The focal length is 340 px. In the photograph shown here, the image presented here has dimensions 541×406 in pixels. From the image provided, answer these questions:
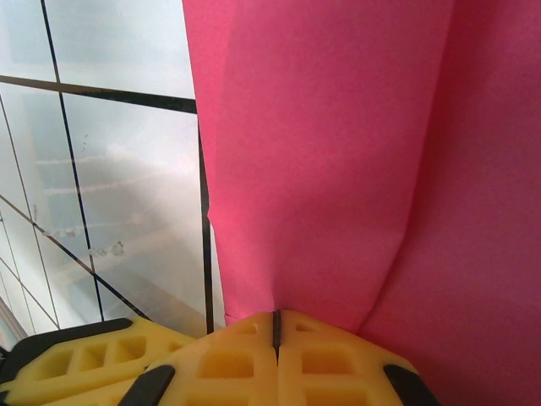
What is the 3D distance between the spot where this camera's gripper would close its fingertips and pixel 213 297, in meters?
0.031

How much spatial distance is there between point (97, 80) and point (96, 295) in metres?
0.128

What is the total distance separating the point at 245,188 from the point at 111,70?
7.3 centimetres

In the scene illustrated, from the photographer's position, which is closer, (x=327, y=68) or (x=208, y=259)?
(x=327, y=68)

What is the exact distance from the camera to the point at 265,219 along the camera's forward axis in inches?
3.36

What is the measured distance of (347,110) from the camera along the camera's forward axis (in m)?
0.064

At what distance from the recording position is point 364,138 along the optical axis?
0.063m

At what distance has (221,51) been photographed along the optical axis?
0.263 feet

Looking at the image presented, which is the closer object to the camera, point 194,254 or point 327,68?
point 327,68

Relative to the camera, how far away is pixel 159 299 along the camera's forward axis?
0.143 m

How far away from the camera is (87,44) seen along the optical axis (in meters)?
0.124

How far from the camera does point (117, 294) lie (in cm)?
17.2

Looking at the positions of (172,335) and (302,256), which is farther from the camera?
(172,335)

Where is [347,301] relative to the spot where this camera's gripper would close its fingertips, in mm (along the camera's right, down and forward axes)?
(16, -13, -16)

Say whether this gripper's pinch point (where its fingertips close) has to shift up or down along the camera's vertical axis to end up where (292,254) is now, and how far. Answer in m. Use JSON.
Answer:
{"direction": "up", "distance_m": 0.023}

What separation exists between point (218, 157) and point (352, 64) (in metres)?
0.044

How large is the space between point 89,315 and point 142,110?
0.167 metres

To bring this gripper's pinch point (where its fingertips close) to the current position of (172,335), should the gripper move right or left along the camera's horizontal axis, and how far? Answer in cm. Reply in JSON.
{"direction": "left", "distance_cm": 3.5}

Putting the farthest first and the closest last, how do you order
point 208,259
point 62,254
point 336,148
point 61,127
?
point 62,254, point 61,127, point 208,259, point 336,148

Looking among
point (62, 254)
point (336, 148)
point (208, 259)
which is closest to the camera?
point (336, 148)

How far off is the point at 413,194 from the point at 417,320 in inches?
1.03

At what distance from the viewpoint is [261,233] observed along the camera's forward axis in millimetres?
87

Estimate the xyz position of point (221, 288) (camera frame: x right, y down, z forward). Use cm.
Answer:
(-1.6, 2.7, 11.0)

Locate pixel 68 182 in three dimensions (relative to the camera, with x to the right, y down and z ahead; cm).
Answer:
(-10.6, -1.3, 17.4)

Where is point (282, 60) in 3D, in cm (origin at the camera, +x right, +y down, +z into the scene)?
(0.3, -3.1, 7.0)

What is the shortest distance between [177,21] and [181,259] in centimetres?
7.7

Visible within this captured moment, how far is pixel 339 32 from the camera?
0.060m
